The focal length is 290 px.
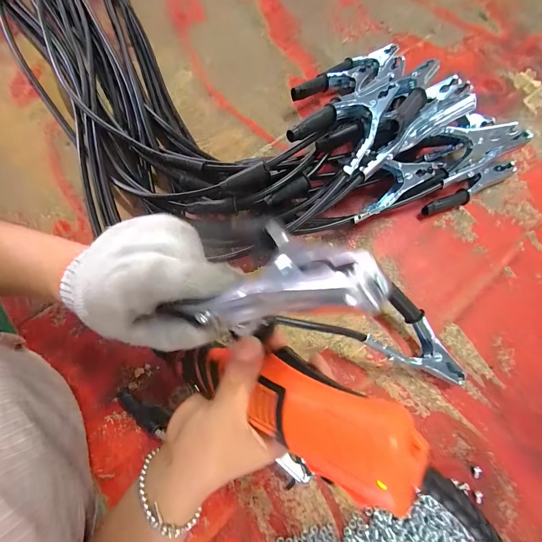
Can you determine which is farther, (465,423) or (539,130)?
(539,130)

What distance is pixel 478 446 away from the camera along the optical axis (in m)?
0.33

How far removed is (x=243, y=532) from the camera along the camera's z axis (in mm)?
309

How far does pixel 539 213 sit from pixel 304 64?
1.405 feet

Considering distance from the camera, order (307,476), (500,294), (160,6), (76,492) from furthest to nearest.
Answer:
(160,6) → (500,294) → (307,476) → (76,492)

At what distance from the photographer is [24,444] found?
0.18 m

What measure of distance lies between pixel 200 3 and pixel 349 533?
2.649 ft

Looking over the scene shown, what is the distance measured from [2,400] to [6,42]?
62.0 centimetres

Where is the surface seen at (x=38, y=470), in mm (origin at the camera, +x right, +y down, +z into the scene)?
(-144, 124, 182)

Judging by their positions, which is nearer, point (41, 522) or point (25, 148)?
point (41, 522)

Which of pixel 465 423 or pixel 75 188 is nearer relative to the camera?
pixel 465 423

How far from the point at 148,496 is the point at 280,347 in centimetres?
13.3

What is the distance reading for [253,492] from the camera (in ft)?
1.04

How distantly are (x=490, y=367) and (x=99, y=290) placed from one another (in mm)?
425

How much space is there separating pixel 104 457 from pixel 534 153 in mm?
710

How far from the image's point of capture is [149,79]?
480 mm

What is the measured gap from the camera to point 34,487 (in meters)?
0.17

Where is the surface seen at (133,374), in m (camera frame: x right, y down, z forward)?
(-0.164, 0.124, 0.350)

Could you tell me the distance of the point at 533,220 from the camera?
1.343 ft

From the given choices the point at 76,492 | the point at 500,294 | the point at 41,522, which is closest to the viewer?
the point at 41,522

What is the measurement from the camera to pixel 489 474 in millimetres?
325

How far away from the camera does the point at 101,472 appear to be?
320 mm

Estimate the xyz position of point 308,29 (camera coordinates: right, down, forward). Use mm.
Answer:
(64, -410, 498)
